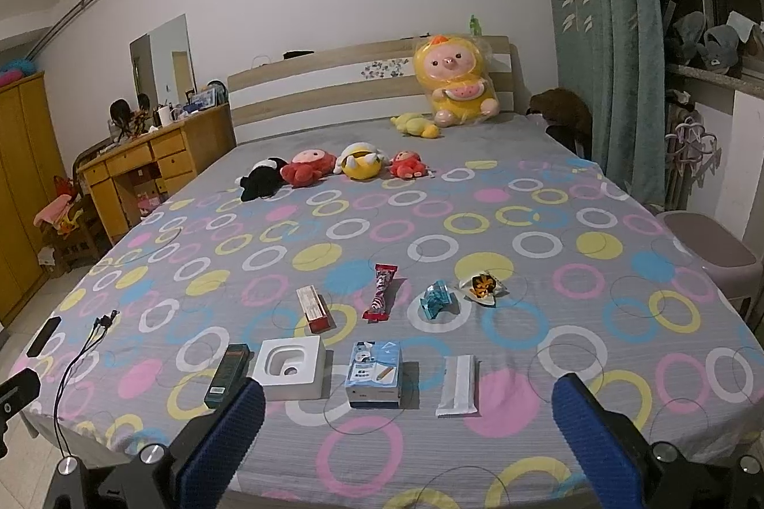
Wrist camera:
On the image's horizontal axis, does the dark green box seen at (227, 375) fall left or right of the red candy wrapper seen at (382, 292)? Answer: Left
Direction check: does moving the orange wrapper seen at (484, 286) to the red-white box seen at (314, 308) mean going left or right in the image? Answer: Left
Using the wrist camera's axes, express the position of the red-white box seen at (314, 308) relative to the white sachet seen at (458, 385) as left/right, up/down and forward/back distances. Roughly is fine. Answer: Left: 22 centimeters, up: 9 centimeters, forward: 14 centimeters
